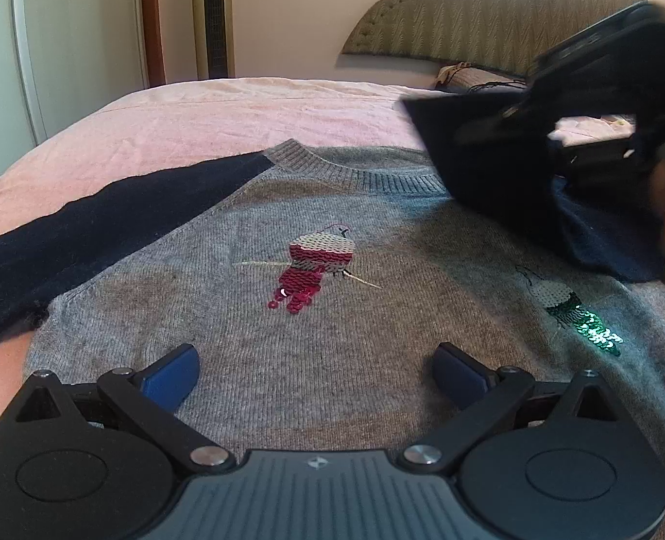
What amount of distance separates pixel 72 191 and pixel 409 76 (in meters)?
1.36

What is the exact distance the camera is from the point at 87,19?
2.300 ft

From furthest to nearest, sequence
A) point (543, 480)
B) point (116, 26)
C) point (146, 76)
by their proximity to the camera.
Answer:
point (146, 76), point (116, 26), point (543, 480)

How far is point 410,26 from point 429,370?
140.9 centimetres

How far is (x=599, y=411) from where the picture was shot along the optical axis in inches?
2.67

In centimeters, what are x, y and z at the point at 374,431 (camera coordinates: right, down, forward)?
(1.5, 5.7, 11.8)

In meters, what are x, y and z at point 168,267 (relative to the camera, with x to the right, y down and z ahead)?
(-0.081, -0.001, 0.168)

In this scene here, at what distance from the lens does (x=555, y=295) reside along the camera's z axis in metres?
0.18

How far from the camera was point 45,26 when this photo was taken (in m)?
0.53

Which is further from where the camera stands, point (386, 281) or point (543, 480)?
point (386, 281)

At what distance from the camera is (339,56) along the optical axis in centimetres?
123.0

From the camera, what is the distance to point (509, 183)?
7.38 inches

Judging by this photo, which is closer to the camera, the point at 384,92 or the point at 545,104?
the point at 545,104

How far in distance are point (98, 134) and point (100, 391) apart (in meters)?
0.42

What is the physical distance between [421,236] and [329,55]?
1.29 meters

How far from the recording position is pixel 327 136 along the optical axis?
13.90 inches

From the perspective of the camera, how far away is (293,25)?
114.4cm

